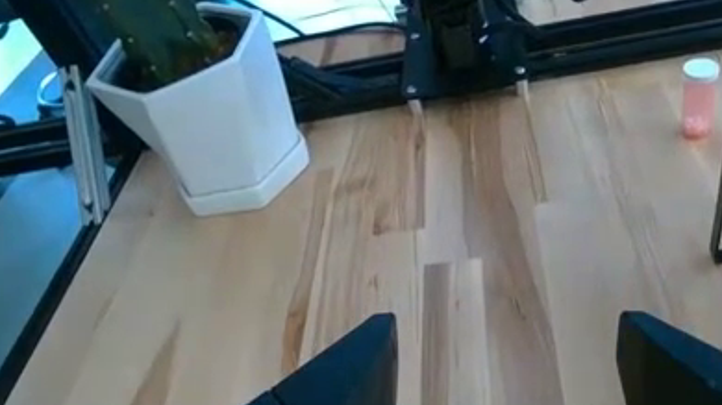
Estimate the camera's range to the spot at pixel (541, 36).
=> 60.5 cm
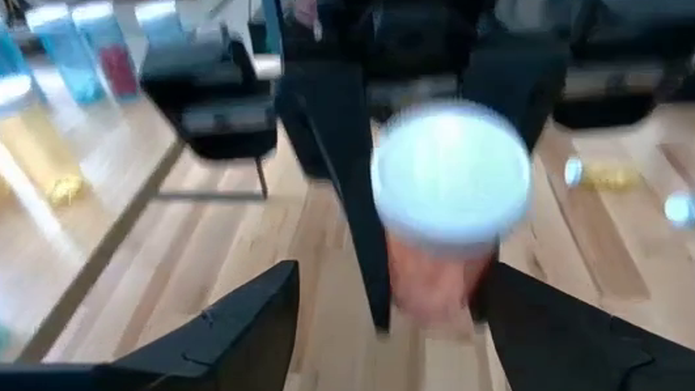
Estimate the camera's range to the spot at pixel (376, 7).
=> 15.3 cm
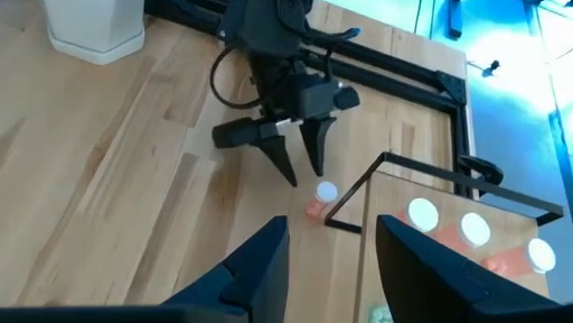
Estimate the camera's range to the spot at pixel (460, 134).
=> 61.1 cm
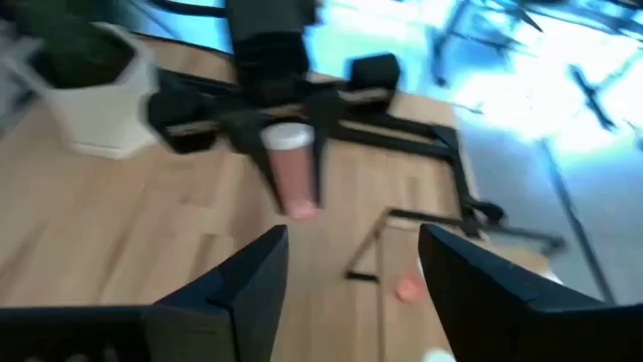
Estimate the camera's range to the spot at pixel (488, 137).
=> 213.9 cm
